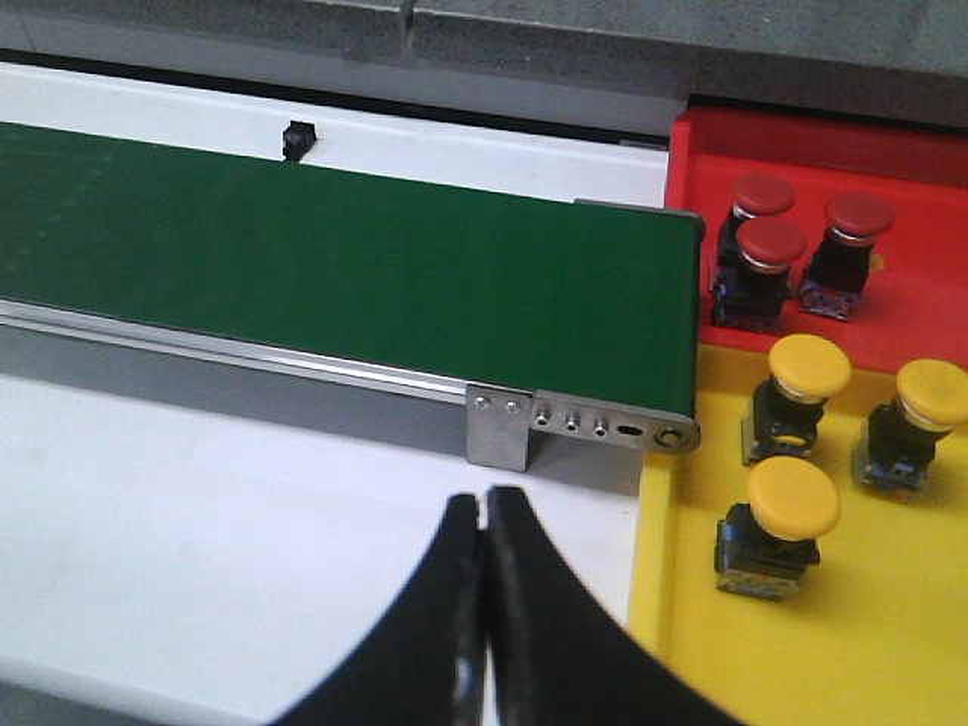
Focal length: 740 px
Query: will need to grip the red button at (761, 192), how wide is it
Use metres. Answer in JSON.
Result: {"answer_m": 0.034}
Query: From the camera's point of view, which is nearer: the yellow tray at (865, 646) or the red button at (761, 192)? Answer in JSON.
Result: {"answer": "yellow tray"}
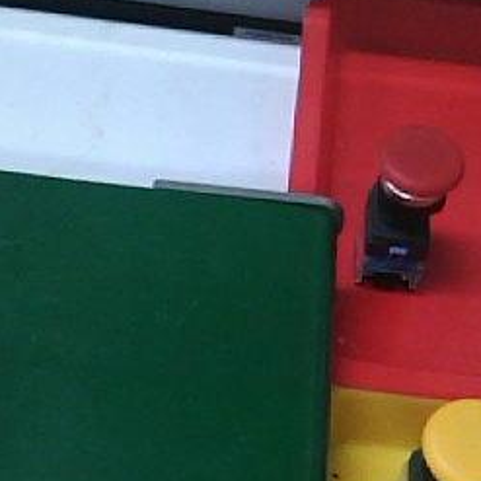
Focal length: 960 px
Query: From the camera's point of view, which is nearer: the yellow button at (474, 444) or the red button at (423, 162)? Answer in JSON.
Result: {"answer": "yellow button"}
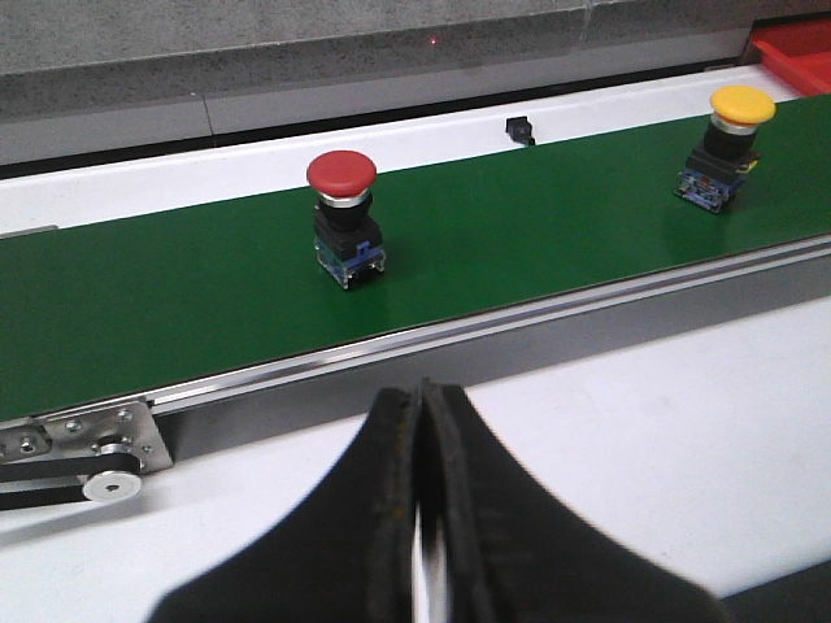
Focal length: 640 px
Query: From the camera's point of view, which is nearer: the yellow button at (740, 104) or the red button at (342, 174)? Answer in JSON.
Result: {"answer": "red button"}
